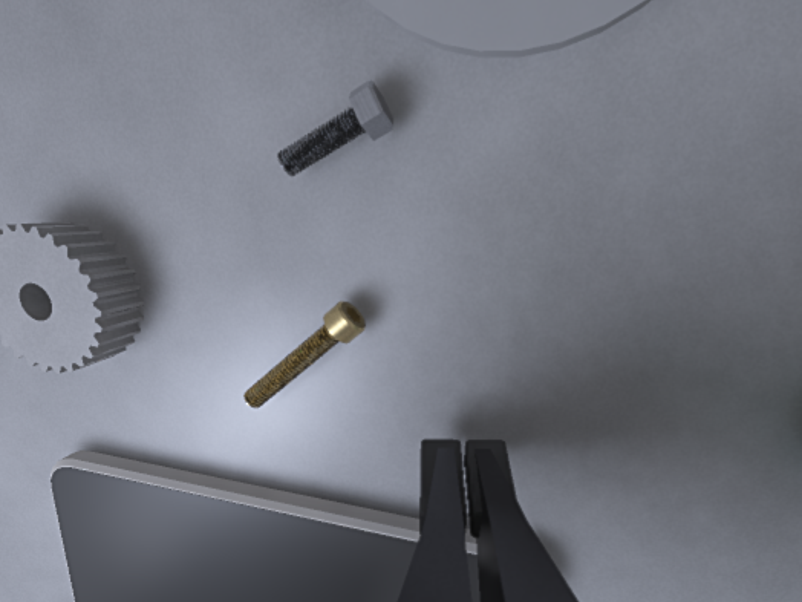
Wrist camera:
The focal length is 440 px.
Prompt: For this image, determine the depth of the bolt at (308, 353). Use a full sentence.
Response: The range from the camera to the bolt at (308, 353) is 110 mm.

Prompt: Left or right: which way must the jaws travel to line up with the bolt at (340, 129)? Use a full sentence.
Response: With respect to the fingers, the bolt at (340, 129) is located on the left.

Prompt: How far do I need to slide sideways to line up with the bolt at (308, 353)? Use a full sentence.
Response: The horizontal offset in the image from the tool tip to the bolt at (308, 353) is 39 mm to the left.

Prompt: Tell me the sideways offset of the phone at (237, 575) relative to the end effector. Use a full sentence.
Response: The left/right displacement of the phone at (237, 575) relative to the tool tip is 67 mm to the left.

